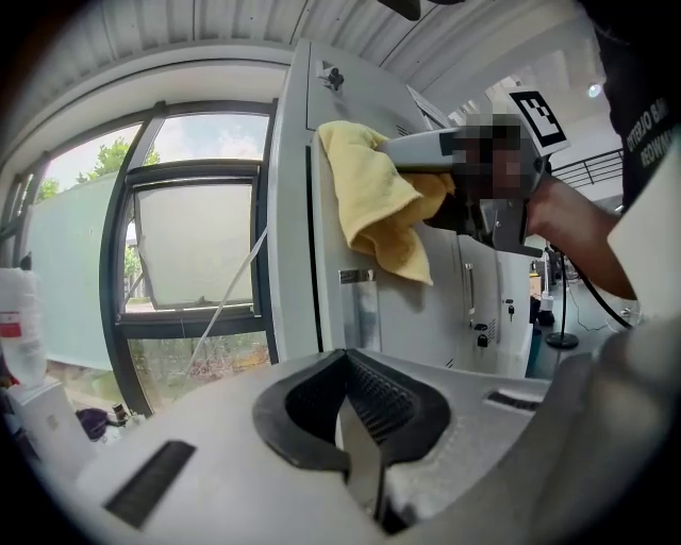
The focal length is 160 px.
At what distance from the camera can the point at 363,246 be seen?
14.2 cm

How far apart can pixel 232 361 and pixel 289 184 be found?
1187 millimetres

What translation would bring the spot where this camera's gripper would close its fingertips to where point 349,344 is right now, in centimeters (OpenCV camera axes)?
(-0.1, 1.1, 2.3)

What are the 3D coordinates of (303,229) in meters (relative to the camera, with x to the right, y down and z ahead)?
(-0.035, -0.038, 0.144)

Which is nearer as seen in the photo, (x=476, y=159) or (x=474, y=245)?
(x=476, y=159)

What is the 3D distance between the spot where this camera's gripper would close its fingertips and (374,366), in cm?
3.1

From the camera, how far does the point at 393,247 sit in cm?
15.0

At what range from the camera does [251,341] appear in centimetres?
89.8

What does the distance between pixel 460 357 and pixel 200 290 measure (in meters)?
1.145

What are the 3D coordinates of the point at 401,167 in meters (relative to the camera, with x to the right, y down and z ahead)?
(0.051, -0.089, 0.120)

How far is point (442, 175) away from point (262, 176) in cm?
97.6

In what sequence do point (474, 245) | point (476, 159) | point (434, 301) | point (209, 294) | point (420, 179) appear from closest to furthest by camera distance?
point (476, 159) < point (420, 179) < point (434, 301) < point (474, 245) < point (209, 294)

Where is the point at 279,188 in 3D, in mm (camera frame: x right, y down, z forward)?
(-60, -78, 138)

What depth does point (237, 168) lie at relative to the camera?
0.735m

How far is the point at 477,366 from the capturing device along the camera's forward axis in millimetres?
299

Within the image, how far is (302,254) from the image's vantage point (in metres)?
0.142

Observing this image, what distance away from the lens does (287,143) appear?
0.476 feet

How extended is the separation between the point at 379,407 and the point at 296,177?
19.4 cm

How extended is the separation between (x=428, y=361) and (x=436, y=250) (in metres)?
0.167

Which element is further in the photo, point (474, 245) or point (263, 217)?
point (263, 217)

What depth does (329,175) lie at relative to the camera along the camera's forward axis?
13.9cm

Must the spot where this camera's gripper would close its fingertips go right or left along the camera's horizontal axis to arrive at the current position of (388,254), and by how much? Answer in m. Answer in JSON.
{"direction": "right", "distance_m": 0.038}

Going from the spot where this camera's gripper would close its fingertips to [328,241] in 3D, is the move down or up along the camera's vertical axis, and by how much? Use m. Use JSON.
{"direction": "up", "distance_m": 0.078}

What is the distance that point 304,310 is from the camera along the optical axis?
0.451 feet

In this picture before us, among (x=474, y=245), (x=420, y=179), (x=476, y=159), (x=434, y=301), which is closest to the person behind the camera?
(x=476, y=159)

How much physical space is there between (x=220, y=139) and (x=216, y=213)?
0.577 m

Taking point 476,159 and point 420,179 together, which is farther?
point 420,179
